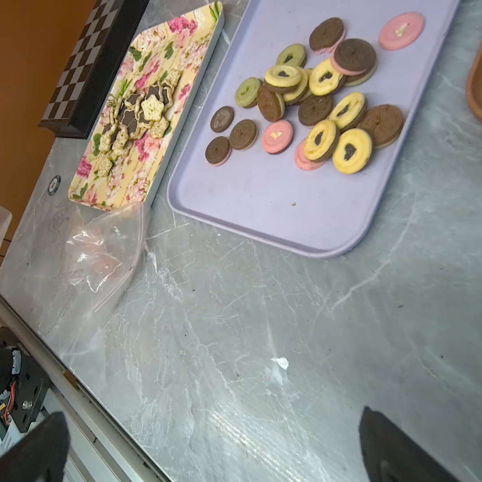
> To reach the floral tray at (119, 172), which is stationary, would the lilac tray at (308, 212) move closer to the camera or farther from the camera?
farther
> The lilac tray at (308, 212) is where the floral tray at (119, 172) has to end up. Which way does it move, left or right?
right
